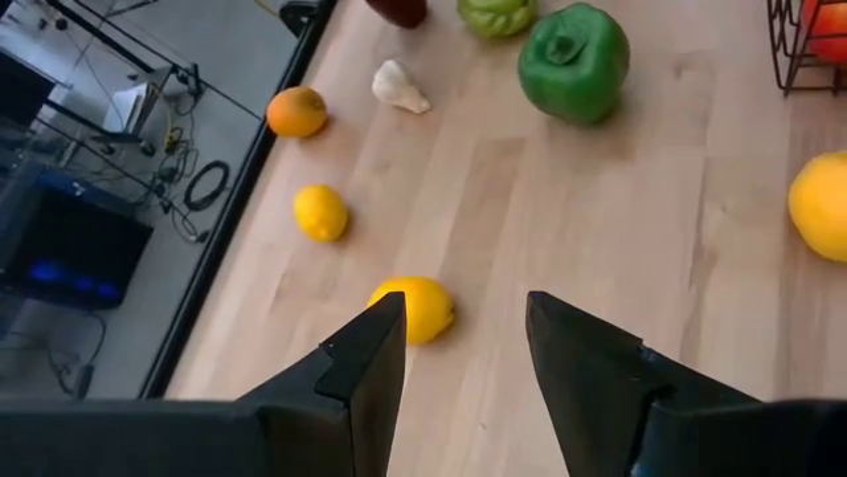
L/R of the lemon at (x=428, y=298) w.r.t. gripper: left
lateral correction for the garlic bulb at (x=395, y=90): left
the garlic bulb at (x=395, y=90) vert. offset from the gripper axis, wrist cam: 0.05 m up
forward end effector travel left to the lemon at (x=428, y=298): 0.20 m
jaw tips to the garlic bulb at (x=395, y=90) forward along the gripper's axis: 0.38 m
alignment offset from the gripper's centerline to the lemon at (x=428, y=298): 0.01 m left; 0.10 m down
